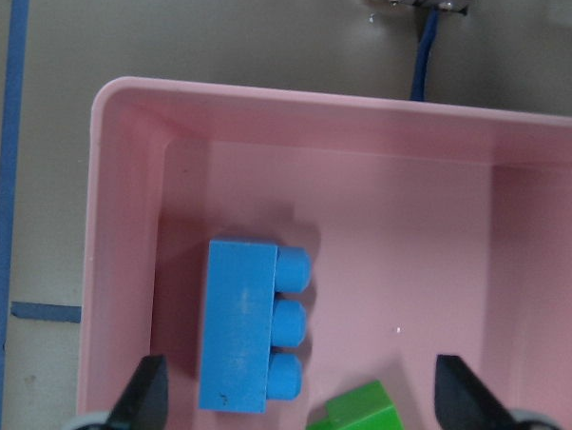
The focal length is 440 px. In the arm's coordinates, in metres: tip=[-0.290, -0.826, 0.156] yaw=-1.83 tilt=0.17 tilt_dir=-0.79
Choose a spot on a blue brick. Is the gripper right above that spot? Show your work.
Blue brick: at (247, 321)
Where the gripper would land: (276, 302)
Gap right in the image ≈ -0.018 m
Gap up in the image ≈ -0.009 m
Image right, in the arm's axes = (cos(yaw), sin(yaw)) = (cos(-1.83), sin(-1.83)) = (-0.256, -0.967)
Image up, in the arm's axes = (-sin(yaw), cos(yaw)) = (0.967, -0.256)
Move = gap right · image right + gap up · image up = -0.018 · (-0.256, -0.967) + (-0.009) · (0.967, -0.256) = (-0.004, 0.020) m
Target = tip + move = (-0.290, -0.826) + (-0.004, 0.020) = (-0.294, -0.806) m
Distance to move = √((-0.004)² + 0.020²) = 0.02040 m
Lined up (within 0.02 m)? 0.02040 ≥ 0.02, so no
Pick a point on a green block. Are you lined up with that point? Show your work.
Green block: at (366, 408)
Where the gripper would land: (276, 302)
Gap right in the image ≈ 0.060 m
Gap up in the image ≈ -0.076 m
Image right, in the arm's axes = (cos(yaw), sin(yaw)) = (cos(-1.83), sin(-1.83)) = (-0.256, -0.967)
Image up, in the arm's axes = (-sin(yaw), cos(yaw)) = (0.967, -0.256)
Move = gap right · image right + gap up · image up = 0.060 · (-0.256, -0.967) + (-0.076) · (0.967, -0.256) = (-0.089, -0.039) m
Target = tip + move = (-0.290, -0.826) + (-0.089, -0.039) = (-0.379, -0.865) m
Distance to move = √((-0.089)² + (-0.039)²) = 0.097 m
Lined up (within 0.02 m)? 0.097 ≥ 0.02, so no
